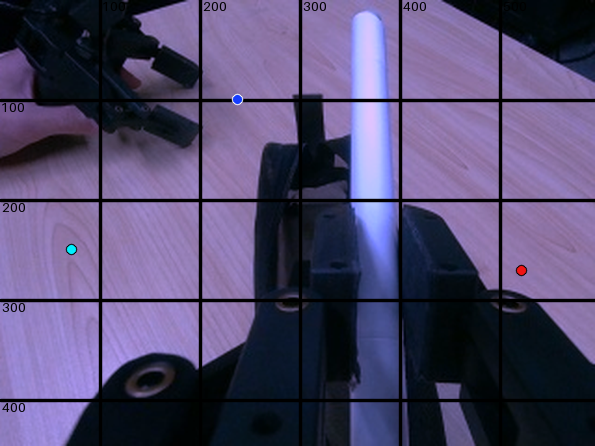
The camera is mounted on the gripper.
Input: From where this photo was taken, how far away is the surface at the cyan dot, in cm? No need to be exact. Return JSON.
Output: {"result_cm": 29}
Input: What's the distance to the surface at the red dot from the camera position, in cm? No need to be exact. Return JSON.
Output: {"result_cm": 25}
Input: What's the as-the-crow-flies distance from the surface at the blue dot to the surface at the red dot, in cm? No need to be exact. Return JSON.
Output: {"result_cm": 29}
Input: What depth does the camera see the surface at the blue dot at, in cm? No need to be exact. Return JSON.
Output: {"result_cm": 39}
